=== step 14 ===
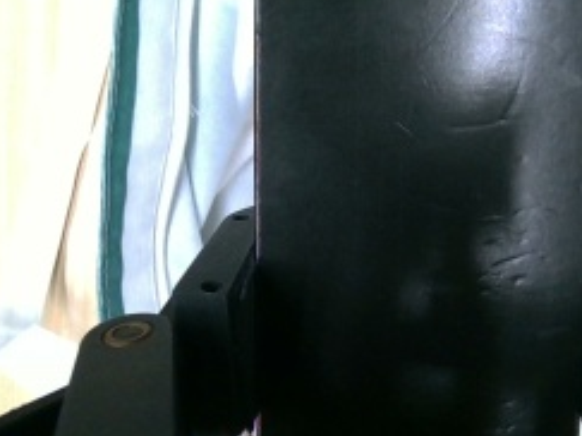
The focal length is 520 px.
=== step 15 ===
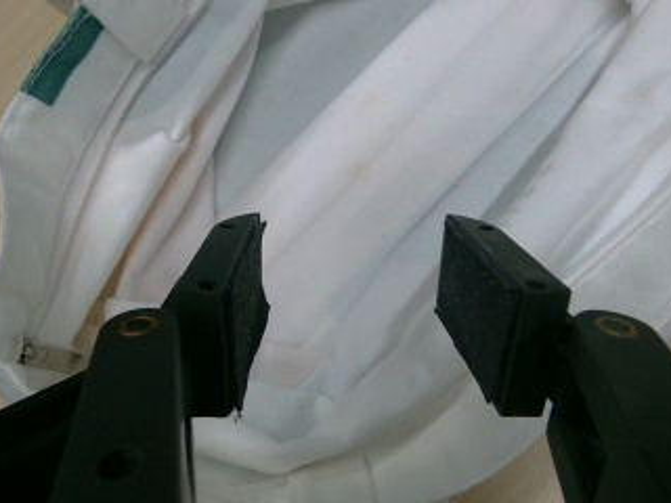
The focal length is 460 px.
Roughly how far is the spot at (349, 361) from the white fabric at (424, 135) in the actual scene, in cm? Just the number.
10.2

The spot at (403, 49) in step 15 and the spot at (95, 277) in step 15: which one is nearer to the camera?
spot at (95, 277) in step 15

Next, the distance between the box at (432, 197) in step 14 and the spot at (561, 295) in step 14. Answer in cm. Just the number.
2.6

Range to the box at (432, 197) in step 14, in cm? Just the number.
8.0

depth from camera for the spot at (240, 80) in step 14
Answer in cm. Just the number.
21.8

